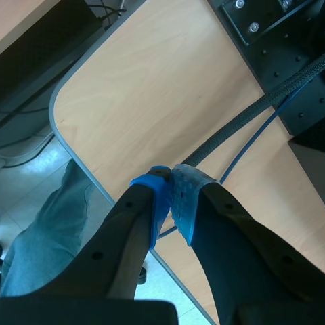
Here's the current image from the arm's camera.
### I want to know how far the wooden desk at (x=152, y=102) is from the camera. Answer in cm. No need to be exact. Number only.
33

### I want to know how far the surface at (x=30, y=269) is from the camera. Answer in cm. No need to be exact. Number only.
55

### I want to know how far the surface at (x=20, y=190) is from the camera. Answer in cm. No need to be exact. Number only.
108

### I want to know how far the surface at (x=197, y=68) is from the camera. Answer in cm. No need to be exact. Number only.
33

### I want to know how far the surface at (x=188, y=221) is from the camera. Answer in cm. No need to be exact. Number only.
12

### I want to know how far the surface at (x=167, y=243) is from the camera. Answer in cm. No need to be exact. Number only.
37

